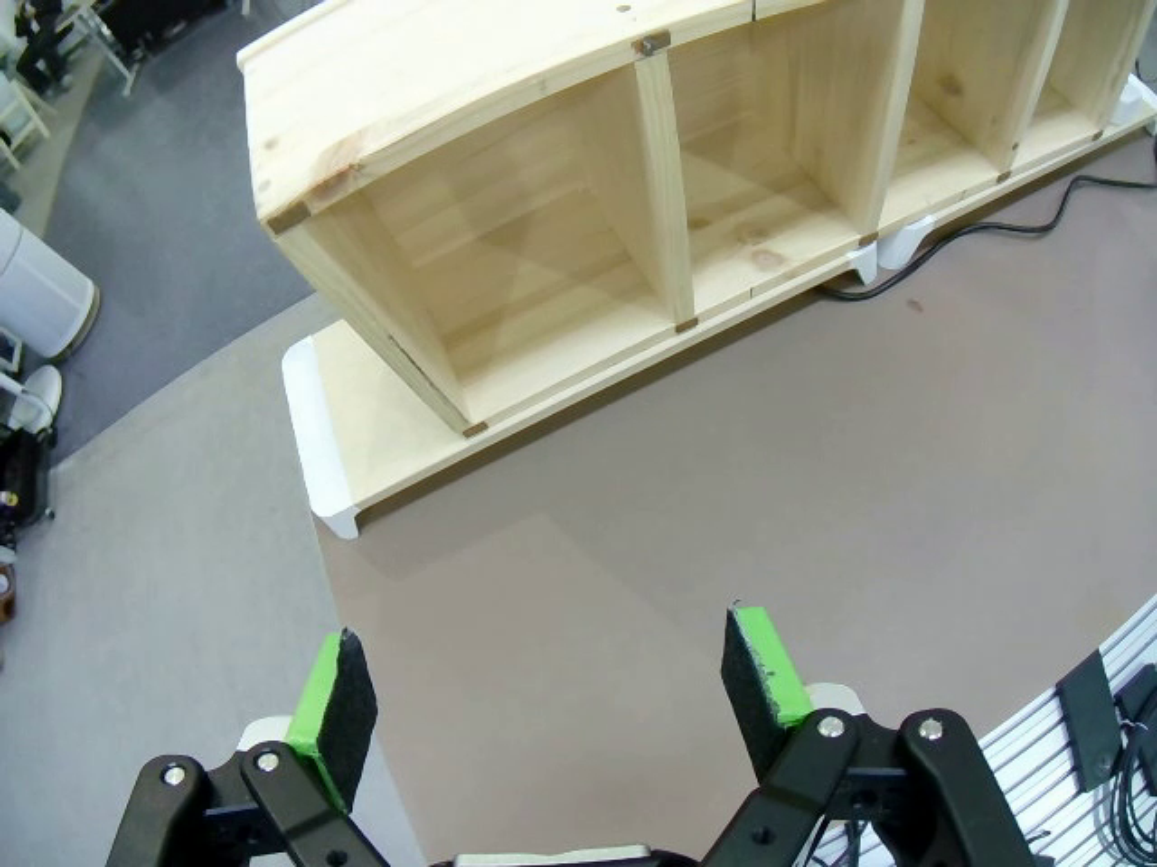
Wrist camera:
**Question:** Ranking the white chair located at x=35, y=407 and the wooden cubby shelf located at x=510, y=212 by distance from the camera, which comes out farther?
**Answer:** white chair

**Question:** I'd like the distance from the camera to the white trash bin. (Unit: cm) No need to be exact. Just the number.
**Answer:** 145

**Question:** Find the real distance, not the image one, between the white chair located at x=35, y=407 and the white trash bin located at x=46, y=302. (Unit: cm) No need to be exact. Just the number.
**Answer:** 31

